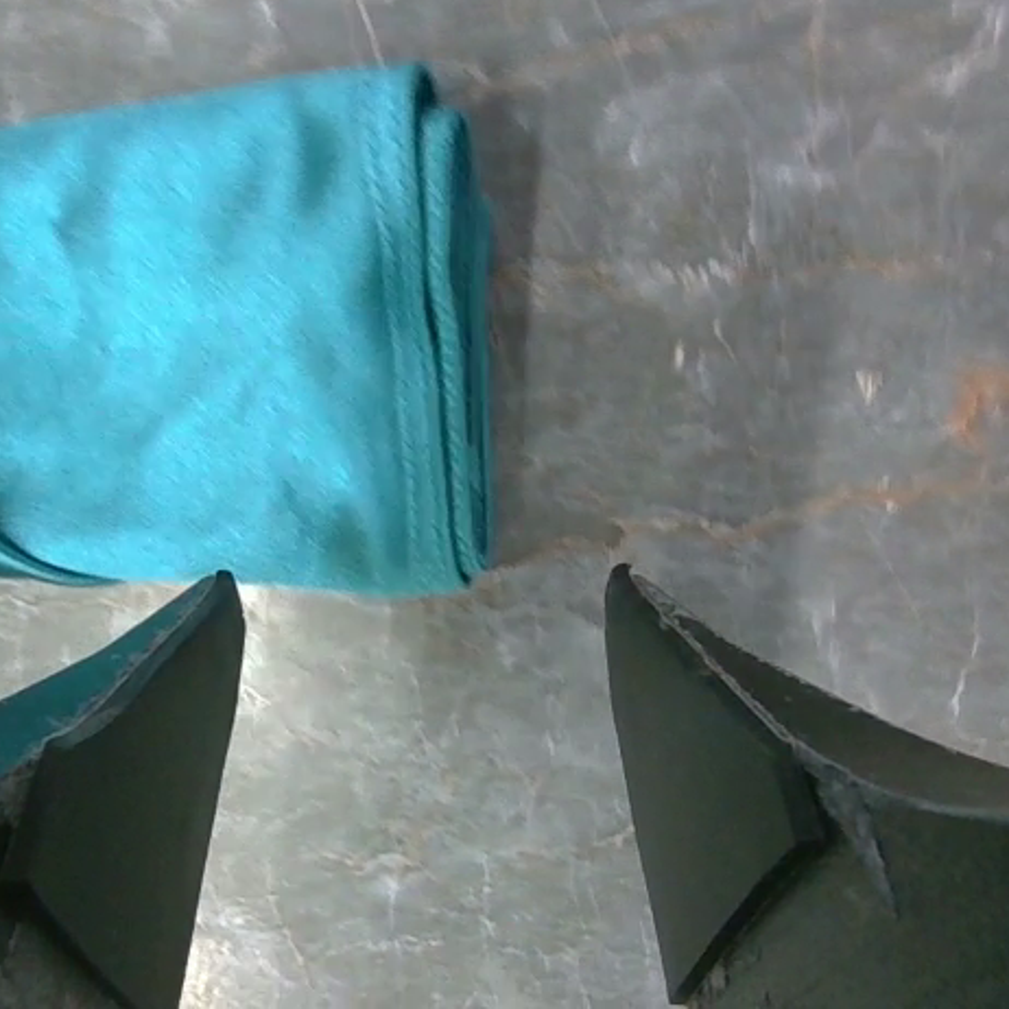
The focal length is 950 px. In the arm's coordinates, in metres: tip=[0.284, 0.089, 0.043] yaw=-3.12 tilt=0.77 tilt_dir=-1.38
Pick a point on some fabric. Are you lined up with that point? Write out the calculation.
Fabric: pixel (66, 348)
Spot straight below the gripper: (443, 566)
Error right in the picture ≈ -0.073 m
Error up in the picture ≈ 0.040 m
Picture right, in the arm's axes = (cos(yaw), sin(yaw)) = (cos(-3.12), sin(-3.12)) = (-1.000, -0.022)
Picture up, in the arm's axes = (-sin(yaw), cos(yaw)) = (0.022, -1.000)
Move = error right · picture right + error up · picture up = -0.073 · (-1.000, -0.022) + 0.040 · (0.022, -1.000) = (0.074, -0.038) m
Goal = tip + move = (0.284, 0.089) + (0.074, -0.038) = (0.358, 0.051) m
Distance to move = √(0.074² + (-0.038)²) = 0.083 m
Lined up (within 0.02 m)? 0.083 ≥ 0.02, so no
